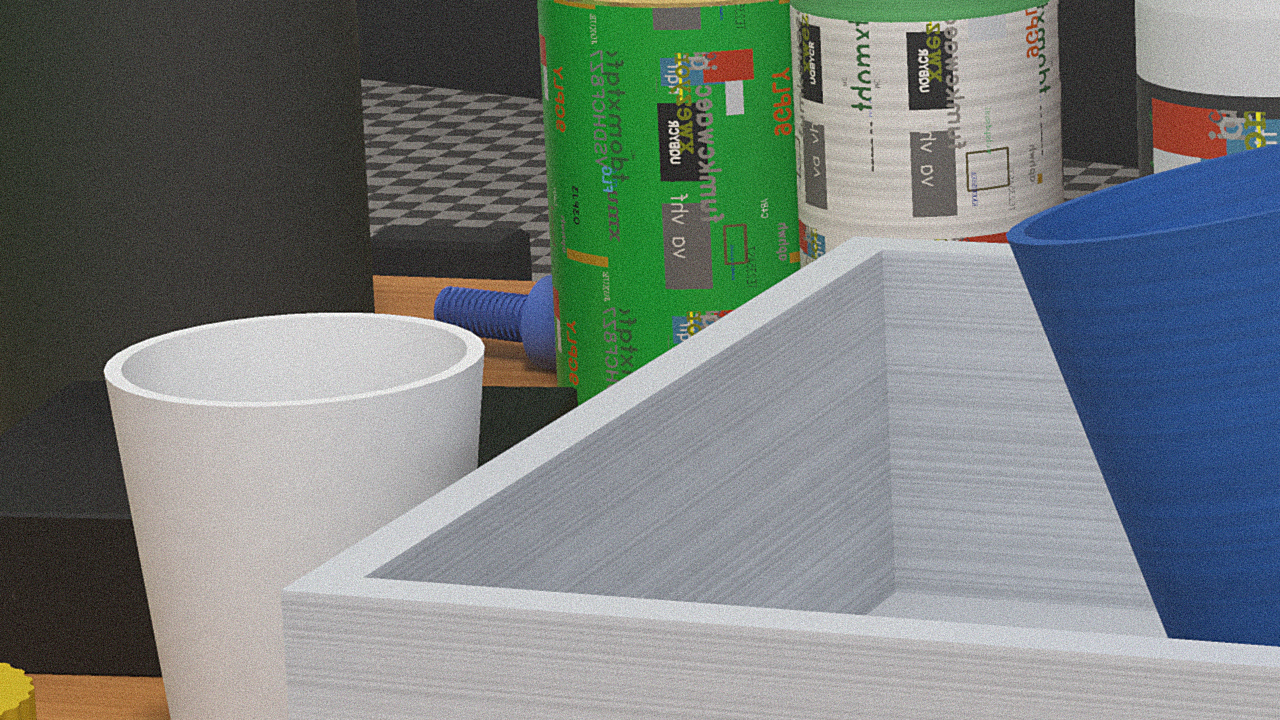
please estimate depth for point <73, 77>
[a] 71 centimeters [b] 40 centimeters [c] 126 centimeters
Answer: c
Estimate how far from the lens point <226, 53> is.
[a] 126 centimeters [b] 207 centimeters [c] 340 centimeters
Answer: a
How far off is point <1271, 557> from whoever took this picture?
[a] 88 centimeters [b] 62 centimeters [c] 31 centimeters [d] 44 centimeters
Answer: a
